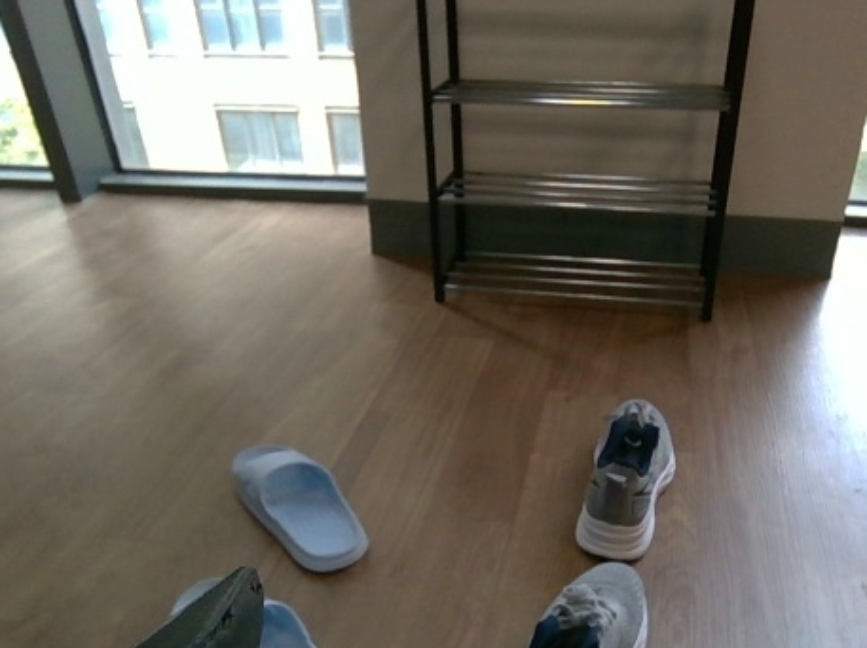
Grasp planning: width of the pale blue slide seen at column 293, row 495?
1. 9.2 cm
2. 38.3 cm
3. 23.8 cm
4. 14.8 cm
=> 1.
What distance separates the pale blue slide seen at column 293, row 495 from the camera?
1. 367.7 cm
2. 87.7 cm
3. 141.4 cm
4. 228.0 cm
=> 2.
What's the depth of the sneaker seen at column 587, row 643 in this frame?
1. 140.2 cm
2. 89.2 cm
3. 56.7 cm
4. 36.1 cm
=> 3.
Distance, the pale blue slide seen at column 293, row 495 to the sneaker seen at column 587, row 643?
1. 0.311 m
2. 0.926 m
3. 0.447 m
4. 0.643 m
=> 3.
